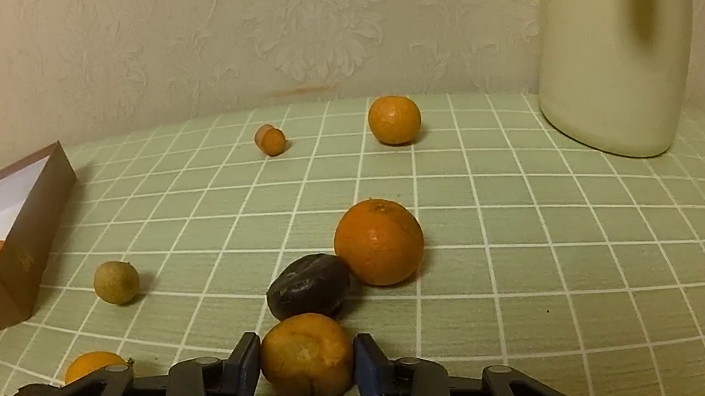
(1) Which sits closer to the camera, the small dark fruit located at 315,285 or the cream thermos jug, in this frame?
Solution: the small dark fruit
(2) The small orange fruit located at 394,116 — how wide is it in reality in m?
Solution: 0.039m
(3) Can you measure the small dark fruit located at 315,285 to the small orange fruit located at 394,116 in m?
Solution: 0.163m
